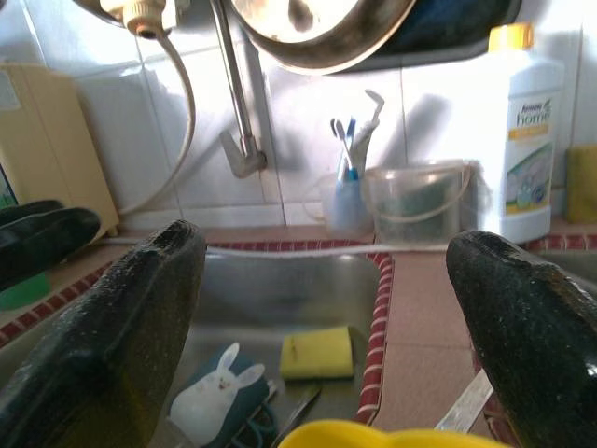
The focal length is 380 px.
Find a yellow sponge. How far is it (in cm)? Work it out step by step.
Pixel: (320, 354)
Endpoints: (280, 358), (351, 351)
Apparent size = sqrt((351 - 280)^2 + (358 - 351)^2) = 71 px
Actual size ≈ 9.4 cm
Distance from the camera = focal length * actual size / apparent size = 380 * 9.4 / 71 = 50.3 cm
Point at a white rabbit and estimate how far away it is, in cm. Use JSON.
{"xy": [200, 408], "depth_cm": 38.7}
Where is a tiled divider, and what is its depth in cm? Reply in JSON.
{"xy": [369, 401], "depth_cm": 25.0}
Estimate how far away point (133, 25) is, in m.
0.343
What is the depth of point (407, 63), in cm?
45.6
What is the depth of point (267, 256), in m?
0.508
